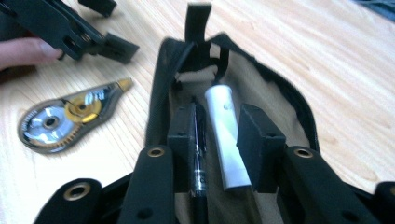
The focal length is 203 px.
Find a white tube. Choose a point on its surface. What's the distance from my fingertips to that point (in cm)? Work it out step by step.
Where the fingertips would meet: pixel (213, 123), depth ~ 11.2 cm
White tube: pixel (226, 135), depth ~ 16.5 cm
Forward = object depth - fingertip depth = 16.5 - 11.2 = 5.3 cm
Right of the fingertips ~ 1.5 cm
Down from the fingertips ~ 1.3 cm
Total distance = sqrt(forward**2 + right**2 + down**2) = sqrt(5.3**2 + 1.5**2 + 1.3**2) = 5.7 cm
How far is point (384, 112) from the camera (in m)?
0.216
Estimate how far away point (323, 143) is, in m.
0.193
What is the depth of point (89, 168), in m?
0.168
